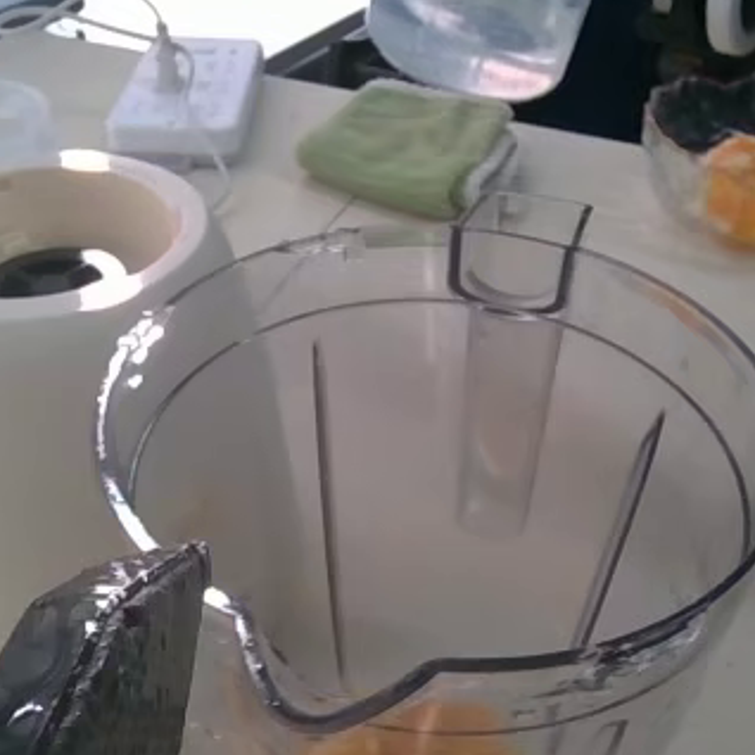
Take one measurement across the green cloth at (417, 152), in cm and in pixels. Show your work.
Actual size ≈ 12.4 cm
Endpoints: (306, 137), (480, 162)
Apparent size = sqrt((480 - 306)^2 + (162 - 137)^2) = 176 px
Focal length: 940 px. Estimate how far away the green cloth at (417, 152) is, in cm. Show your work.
Distance = focal length * actual size / apparent size = 940 * 12.4 / 176 = 66.2 cm
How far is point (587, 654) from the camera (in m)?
0.136
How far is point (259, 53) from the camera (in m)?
0.744
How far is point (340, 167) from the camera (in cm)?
63.2
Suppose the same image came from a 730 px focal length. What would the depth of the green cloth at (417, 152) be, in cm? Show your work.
Distance = focal length * actual size / apparent size = 730 * 12.4 / 176 = 51.4 cm
